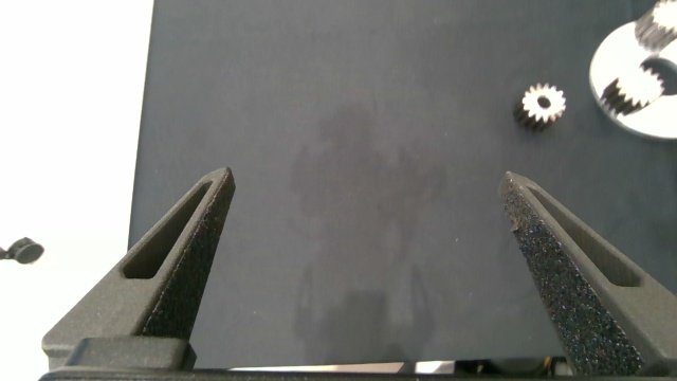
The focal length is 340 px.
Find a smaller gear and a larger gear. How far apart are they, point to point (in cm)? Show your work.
Smaller gear: pixel (540, 109), depth ≈ 35.2 cm
Larger gear: pixel (657, 24), depth ≈ 35.3 cm
Difference across the image ≈ 14.9 cm
Depth difference = 35.3 - 35.2 = 0.1 cm
Total distance = √(difference across the image² + depth difference²) = √(14.9² + 0.1²) = 14.9 cm
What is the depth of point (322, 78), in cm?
40.6
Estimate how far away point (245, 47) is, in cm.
42.4
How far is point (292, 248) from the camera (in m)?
0.361
